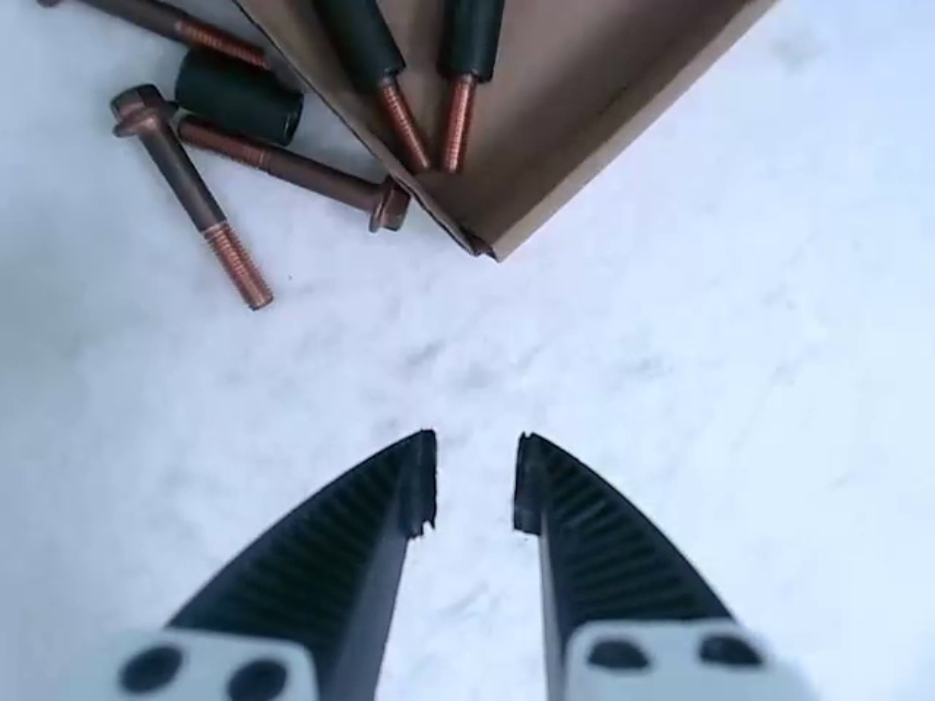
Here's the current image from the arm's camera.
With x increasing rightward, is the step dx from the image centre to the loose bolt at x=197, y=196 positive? no
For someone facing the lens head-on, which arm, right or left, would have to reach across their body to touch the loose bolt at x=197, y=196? left
